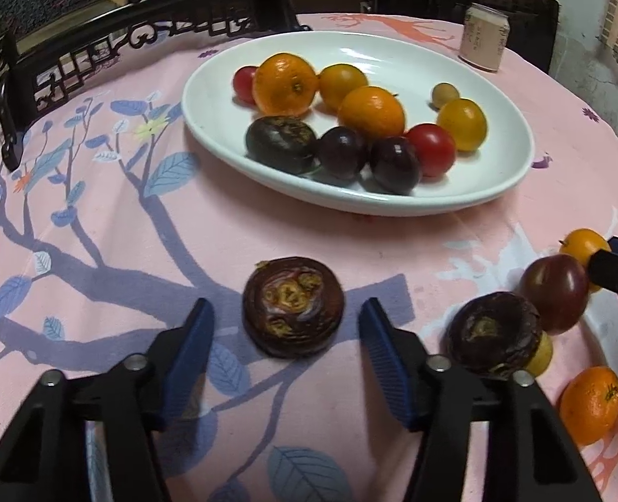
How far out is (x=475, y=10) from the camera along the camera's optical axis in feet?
0.872

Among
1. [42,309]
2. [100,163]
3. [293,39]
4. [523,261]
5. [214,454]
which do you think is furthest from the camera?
[293,39]

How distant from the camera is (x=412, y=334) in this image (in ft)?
0.312

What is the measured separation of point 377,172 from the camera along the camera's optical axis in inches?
5.64

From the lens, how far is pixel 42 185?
172mm

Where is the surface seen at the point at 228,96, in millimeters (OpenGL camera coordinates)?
(-60, 116, -205)

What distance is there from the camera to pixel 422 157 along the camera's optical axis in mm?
151

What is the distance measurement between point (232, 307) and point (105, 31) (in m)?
0.339

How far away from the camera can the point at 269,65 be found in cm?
16.6

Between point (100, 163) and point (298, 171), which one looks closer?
point (298, 171)

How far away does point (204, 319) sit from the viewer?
106mm

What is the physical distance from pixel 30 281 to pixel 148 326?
0.096 meters

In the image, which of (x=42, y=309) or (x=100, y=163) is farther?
(x=100, y=163)

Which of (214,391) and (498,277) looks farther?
(498,277)

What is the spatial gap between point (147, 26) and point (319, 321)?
0.370 meters

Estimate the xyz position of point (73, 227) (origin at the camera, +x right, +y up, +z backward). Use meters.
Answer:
(-0.146, 0.011, -0.149)

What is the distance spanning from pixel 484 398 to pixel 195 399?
10.1 cm

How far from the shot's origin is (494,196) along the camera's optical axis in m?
0.127

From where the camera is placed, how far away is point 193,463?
3.52 inches

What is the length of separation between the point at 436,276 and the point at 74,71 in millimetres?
403

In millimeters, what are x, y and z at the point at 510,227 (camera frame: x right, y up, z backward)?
(124, 11, -158)

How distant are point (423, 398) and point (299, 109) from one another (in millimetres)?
178

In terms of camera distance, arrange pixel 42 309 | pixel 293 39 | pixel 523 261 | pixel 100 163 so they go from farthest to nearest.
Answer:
pixel 293 39, pixel 100 163, pixel 523 261, pixel 42 309
